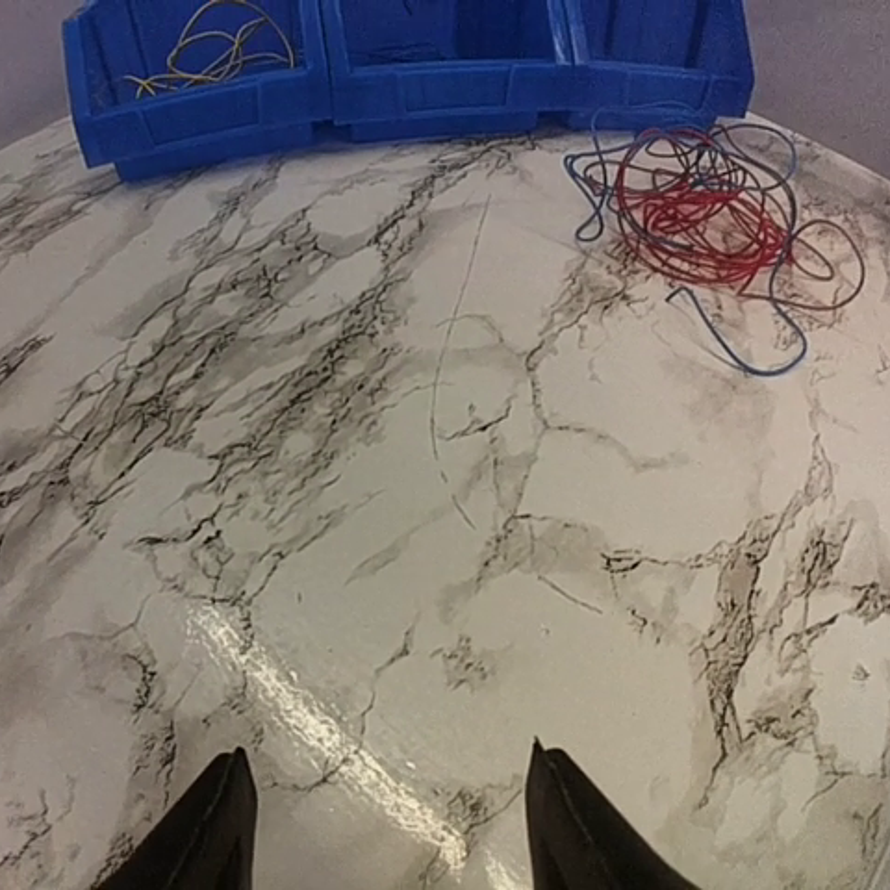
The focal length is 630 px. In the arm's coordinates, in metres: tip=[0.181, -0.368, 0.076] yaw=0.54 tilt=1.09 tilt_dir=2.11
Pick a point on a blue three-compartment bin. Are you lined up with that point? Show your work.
Blue three-compartment bin: pixel (386, 69)
Going straight down, the gripper lands at: (393, 816)
Error right in the picture: about 0.004 m
Error up in the picture: about 0.360 m
Picture right, in the arm's axes = (cos(yaw), sin(yaw)) = (cos(0.54), sin(0.54)) = (0.858, 0.514)
Picture up, in the arm's axes = (-sin(yaw), cos(yaw)) = (-0.514, 0.858)
Move = error right * picture right + error up * picture up = 0.004 * (0.858, 0.514) + 0.360 * (-0.514, 0.858) = (-0.182, 0.311) m
Goal = tip + move = (0.181, -0.368) + (-0.182, 0.311) = (-0.001, -0.057) m
Distance to move = sqrt((-0.182)^2 + 0.311^2) = 0.360 m
Lined up (within 0.02 m)? 0.360 >= 0.02, so no
